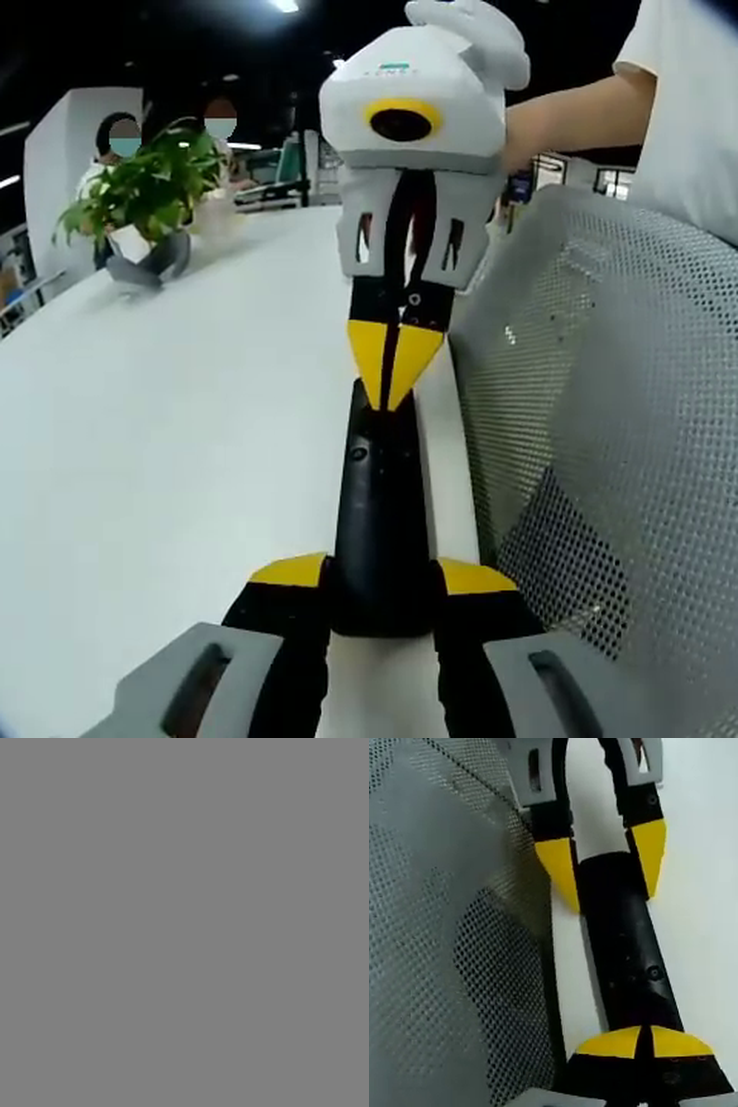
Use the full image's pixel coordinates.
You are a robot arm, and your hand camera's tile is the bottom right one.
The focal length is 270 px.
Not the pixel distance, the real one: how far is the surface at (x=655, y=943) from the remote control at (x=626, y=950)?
0.018 m
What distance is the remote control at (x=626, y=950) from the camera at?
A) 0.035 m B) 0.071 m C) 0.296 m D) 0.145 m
D) 0.145 m
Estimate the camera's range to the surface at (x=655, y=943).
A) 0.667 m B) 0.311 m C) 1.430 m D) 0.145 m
D) 0.145 m
